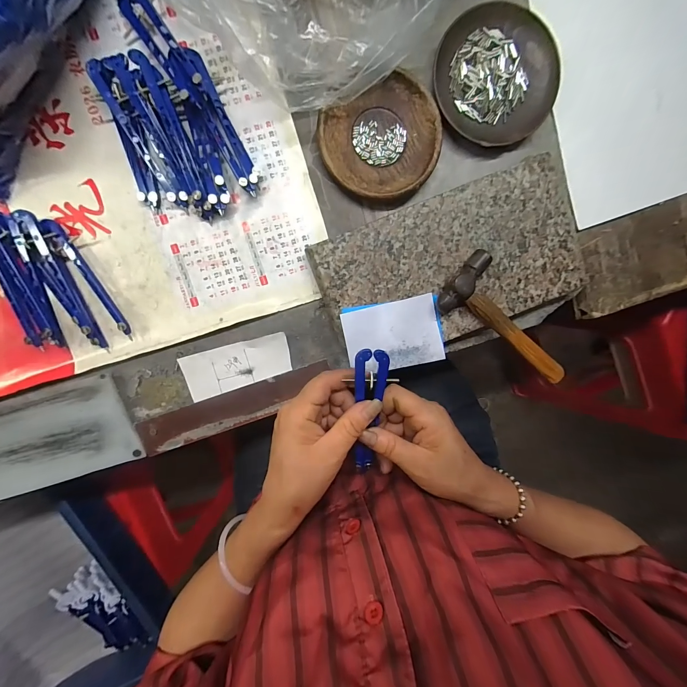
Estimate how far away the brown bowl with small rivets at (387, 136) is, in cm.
29.8
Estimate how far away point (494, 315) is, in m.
0.290
